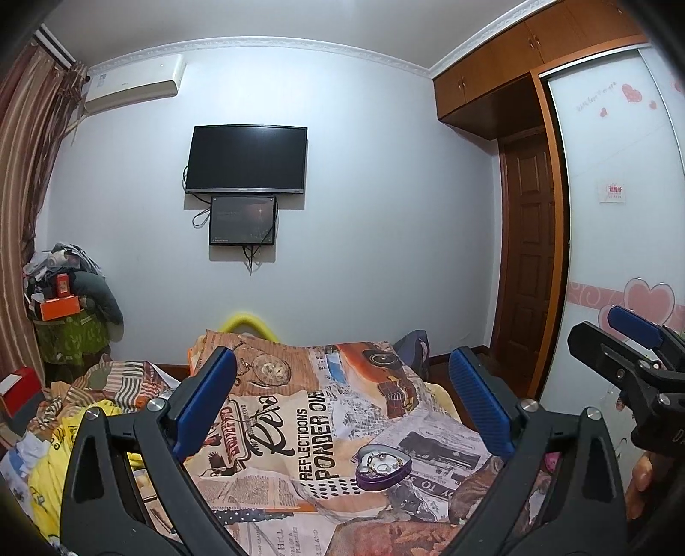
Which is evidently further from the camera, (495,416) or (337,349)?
(337,349)

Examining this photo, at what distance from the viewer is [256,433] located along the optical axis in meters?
0.445

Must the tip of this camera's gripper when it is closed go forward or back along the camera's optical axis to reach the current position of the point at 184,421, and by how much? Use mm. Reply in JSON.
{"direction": "back", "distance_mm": 66}

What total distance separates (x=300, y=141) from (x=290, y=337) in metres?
1.258

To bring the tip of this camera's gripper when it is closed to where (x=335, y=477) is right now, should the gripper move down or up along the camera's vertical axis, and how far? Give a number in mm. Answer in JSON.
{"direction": "down", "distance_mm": 323}

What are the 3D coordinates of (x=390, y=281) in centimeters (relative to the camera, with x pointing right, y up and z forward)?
(33.3, -4.2, 184.0)

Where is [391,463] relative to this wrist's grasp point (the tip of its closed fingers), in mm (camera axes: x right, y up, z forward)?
(86, -302, 248)

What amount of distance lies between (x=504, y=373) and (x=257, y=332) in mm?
1956

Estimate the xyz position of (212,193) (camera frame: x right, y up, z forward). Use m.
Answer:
(-0.780, 0.488, 1.381)

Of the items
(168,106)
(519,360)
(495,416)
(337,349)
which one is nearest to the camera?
(495,416)

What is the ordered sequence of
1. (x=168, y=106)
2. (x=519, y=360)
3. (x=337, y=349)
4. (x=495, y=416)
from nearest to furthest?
(x=495, y=416)
(x=337, y=349)
(x=168, y=106)
(x=519, y=360)

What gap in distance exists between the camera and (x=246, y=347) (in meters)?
0.826

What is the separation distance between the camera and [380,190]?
1.739 m

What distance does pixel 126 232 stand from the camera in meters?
1.254

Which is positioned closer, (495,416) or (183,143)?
(495,416)

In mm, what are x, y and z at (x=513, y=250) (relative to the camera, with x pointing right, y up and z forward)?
(1458, 214, 1921)

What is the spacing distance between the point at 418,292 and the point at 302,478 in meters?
1.706

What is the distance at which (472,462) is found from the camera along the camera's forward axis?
1.167 ft

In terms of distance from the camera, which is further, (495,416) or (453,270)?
(453,270)

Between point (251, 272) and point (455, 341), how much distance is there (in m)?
1.760

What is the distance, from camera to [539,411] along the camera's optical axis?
2.37 inches

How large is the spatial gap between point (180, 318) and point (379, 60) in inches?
96.12

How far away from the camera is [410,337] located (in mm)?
1740

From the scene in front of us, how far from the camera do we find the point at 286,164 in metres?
1.466

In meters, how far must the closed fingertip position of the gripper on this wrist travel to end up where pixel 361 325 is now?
1.718

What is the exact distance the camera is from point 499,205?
6.666 ft

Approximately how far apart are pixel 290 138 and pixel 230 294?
1.037 m
